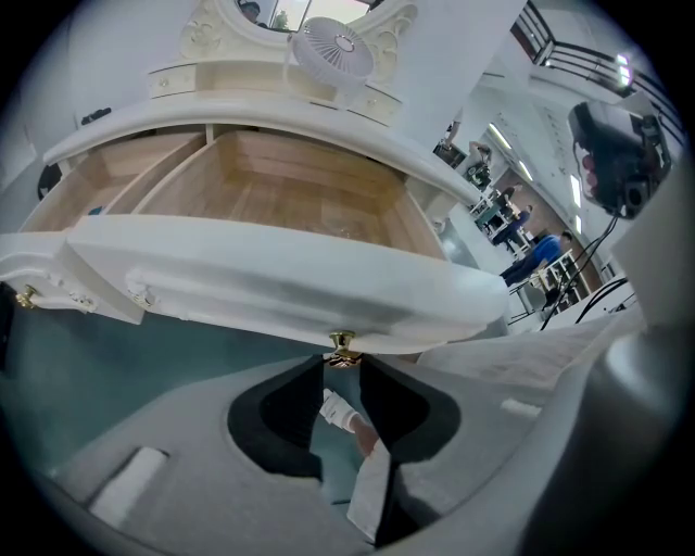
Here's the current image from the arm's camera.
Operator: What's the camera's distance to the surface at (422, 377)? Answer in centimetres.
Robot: Approx. 7.1 centimeters
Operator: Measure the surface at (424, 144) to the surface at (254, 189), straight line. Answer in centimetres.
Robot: Approx. 68.5 centimeters
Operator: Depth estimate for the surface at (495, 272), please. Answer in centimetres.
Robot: Approx. 249.1 centimeters
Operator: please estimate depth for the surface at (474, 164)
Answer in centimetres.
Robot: Approx. 241.3 centimeters
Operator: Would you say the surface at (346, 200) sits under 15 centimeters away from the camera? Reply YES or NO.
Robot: NO
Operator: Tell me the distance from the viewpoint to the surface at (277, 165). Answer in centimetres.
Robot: Approx. 24.4 centimeters
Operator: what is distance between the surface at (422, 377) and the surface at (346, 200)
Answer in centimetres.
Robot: Approx. 30.6 centimeters
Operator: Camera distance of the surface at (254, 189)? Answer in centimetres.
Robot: Approx. 23.2 centimeters
